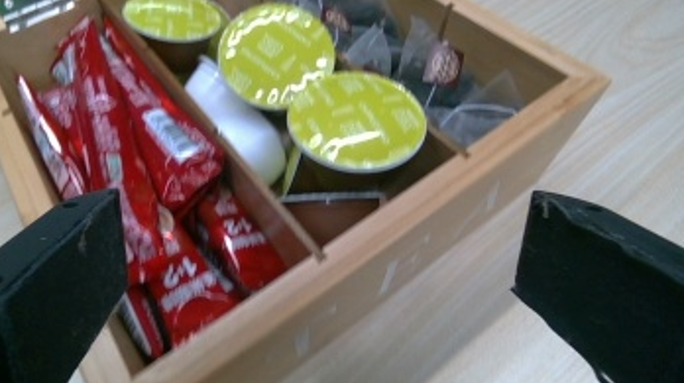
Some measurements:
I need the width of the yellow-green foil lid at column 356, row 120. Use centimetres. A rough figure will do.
5 cm
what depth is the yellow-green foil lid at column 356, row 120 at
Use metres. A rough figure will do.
0.17 m
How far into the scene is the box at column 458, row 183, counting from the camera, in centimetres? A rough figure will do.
16 cm
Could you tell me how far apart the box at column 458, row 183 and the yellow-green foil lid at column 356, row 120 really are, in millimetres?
44 mm
